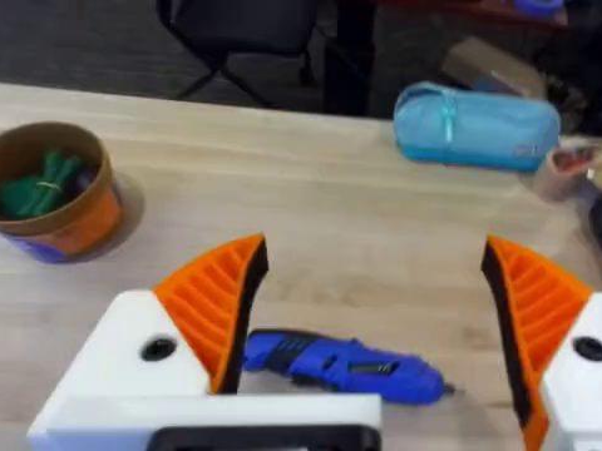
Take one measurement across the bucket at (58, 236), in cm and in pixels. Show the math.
Real size: about 15.6 cm
Opposite edges: (17, 128), (61, 260)
Apparent size = sqrt((61 - 17)^2 + (260 - 128)^2) = 139 px
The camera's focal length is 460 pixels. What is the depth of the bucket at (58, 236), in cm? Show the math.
Depth = focal length * real size / apparent size = 460 * 15.6 / 139 = 51.6 cm
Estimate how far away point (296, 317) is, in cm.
52.1
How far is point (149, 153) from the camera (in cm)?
63.3
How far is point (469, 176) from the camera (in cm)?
66.9
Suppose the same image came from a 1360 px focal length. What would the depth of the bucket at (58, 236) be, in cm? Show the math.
Depth = focal length * real size / apparent size = 1360 * 15.6 / 139 = 152.6 cm
